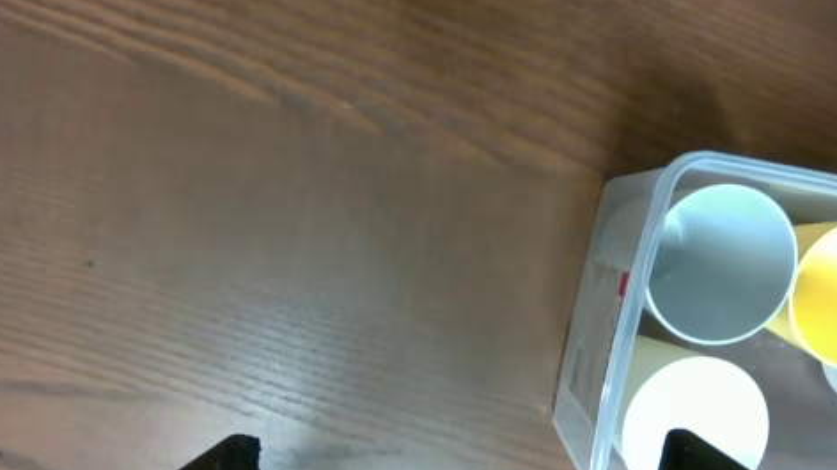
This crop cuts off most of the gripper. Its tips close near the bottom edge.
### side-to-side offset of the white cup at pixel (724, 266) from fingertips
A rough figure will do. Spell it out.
Right one hundred fifty-one millimetres.

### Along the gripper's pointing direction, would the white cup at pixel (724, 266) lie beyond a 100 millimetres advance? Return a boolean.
True

